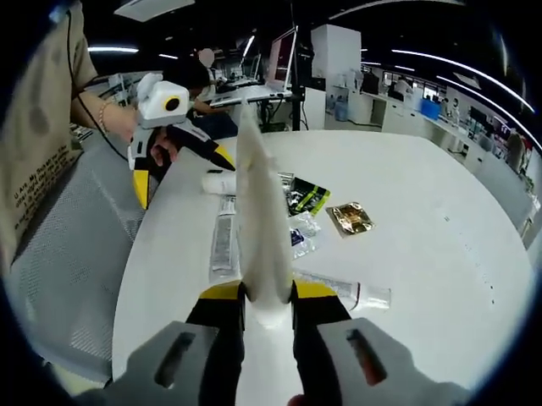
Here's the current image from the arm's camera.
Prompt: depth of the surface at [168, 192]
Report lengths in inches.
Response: Approximately 13.1 inches.

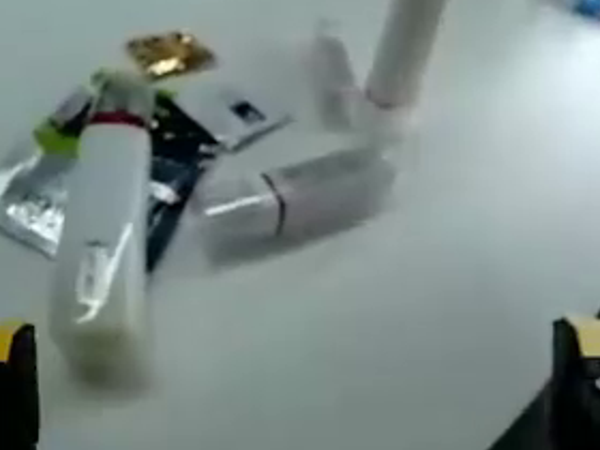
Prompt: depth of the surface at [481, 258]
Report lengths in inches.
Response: Approximately 10.8 inches.

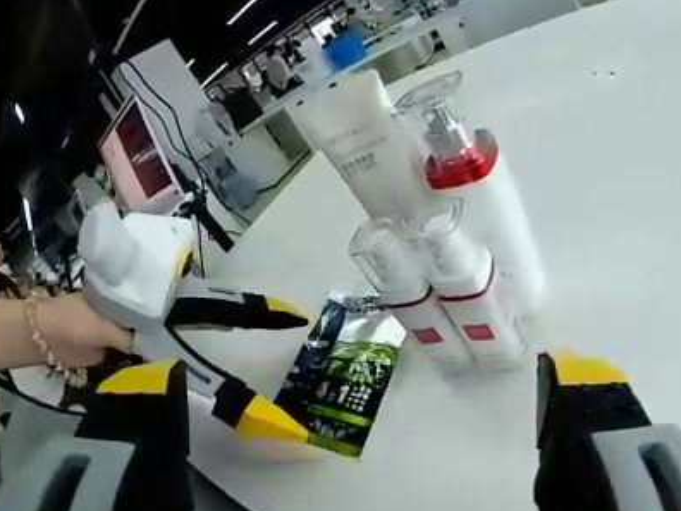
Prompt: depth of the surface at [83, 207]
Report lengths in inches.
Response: Approximately 48.9 inches.

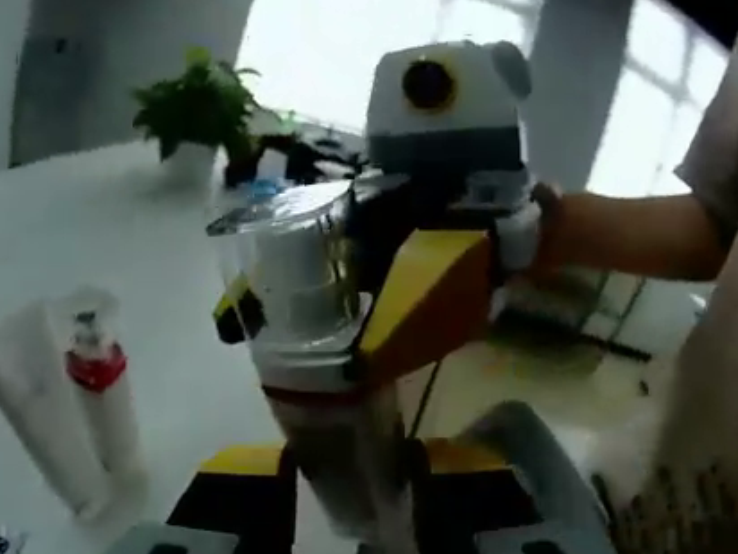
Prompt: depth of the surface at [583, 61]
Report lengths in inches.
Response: Approximately 69.6 inches.

